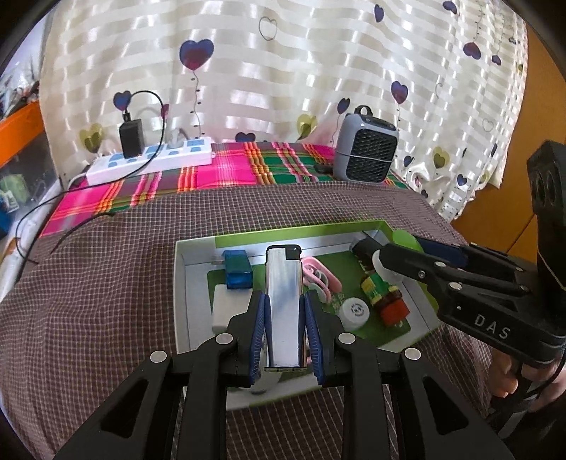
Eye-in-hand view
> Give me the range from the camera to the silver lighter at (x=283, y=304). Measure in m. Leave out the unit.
0.116
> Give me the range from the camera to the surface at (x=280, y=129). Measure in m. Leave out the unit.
0.447
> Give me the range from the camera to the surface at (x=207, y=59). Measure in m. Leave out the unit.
0.272
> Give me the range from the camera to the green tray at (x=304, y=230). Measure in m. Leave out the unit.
0.219
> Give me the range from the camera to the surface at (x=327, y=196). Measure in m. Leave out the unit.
0.333
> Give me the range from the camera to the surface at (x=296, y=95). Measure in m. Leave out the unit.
0.386
